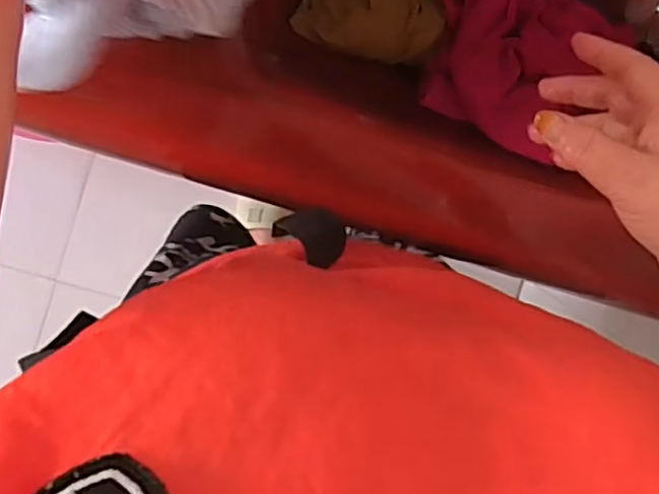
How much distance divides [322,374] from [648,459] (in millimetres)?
113

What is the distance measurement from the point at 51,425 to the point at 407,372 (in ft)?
0.37

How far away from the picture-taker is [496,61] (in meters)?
0.60

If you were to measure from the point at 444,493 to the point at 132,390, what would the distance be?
100mm

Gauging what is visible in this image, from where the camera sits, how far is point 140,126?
68.9cm

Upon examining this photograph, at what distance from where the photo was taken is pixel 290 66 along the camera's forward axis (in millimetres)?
637

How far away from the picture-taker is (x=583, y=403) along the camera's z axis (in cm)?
24.3

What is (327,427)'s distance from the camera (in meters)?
0.22

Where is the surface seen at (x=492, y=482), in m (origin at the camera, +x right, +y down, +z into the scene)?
(0.053, 0.073, 0.224)

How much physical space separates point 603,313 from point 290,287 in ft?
1.62

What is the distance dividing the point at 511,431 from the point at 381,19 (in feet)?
1.45

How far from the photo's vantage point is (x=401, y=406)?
0.23 m

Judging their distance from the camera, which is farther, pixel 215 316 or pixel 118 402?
pixel 215 316

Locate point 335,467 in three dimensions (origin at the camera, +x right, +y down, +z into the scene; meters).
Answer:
(0.003, 0.063, 0.212)

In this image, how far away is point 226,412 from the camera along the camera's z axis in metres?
0.21

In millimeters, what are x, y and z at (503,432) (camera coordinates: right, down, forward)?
(59, 60, 234)

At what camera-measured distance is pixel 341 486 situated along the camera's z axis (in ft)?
0.69

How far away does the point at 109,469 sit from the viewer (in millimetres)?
196

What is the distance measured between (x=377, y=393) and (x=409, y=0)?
0.47 metres
